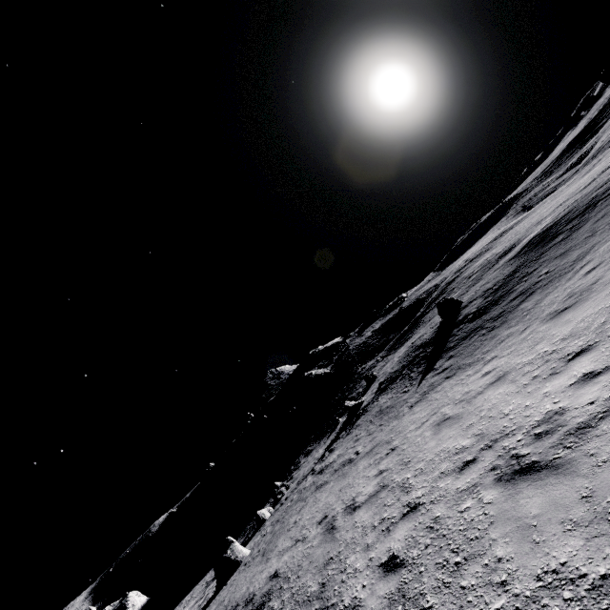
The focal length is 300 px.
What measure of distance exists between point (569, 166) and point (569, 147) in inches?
692

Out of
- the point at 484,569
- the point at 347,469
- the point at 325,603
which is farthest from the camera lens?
the point at 347,469

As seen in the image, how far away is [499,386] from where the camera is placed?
23.0 ft

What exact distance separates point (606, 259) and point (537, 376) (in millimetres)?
5053

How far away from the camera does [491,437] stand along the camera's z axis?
536 centimetres

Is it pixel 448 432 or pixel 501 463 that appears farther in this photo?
pixel 448 432

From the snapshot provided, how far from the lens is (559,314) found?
7.93m

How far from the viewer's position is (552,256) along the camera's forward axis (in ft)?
42.0

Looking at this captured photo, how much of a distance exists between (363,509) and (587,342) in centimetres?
588

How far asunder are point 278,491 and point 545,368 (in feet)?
76.1

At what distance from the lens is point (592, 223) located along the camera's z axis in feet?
39.0

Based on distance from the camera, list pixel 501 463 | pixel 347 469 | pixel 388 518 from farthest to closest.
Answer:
1. pixel 347 469
2. pixel 388 518
3. pixel 501 463

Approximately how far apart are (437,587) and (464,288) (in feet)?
74.5

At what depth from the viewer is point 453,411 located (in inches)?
316

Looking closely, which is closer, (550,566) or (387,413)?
(550,566)

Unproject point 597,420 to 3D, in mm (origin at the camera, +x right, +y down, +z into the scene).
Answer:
(3534, 1401, 3689)

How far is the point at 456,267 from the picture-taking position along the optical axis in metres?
39.6

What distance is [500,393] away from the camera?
6637 mm

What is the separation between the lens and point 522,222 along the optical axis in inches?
1077

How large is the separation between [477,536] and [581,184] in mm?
25976

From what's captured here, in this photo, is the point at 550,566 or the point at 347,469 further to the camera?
the point at 347,469

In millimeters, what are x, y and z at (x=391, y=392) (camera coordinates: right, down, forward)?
(4923, 4977, 17406)

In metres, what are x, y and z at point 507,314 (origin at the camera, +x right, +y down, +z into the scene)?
(7.86, 0.35, 11.84)
